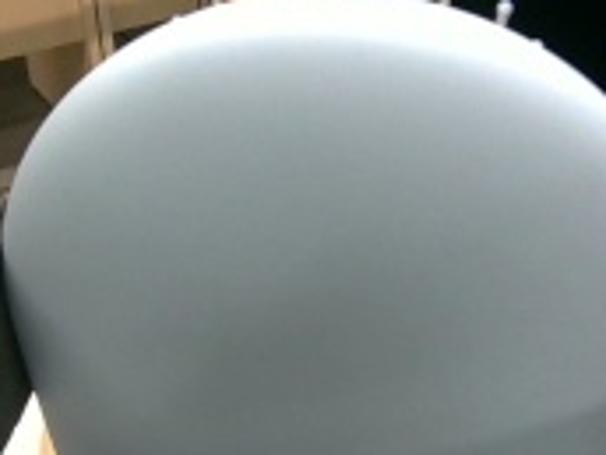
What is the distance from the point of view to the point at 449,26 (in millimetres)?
73

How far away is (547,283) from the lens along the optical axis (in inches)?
2.95

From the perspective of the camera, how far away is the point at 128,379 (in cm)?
7.9

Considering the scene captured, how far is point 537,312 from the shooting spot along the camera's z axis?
0.075 meters

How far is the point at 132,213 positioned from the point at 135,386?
0.018 meters

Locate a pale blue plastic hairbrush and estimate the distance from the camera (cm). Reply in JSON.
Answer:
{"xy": [332, 301], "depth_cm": 7.4}

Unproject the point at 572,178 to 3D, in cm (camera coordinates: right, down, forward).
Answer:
(2.5, -0.5, 7.4)

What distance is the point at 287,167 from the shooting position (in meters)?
0.071

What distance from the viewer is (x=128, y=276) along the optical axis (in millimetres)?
75

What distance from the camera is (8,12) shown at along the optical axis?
1590 mm

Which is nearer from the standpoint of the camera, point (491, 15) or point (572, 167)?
point (572, 167)

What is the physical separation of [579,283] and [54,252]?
0.052 m

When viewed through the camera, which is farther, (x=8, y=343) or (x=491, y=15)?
(x=491, y=15)

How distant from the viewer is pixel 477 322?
0.075m

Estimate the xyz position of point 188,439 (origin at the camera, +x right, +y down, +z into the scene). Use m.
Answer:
(-0.012, 0.022, 0.080)
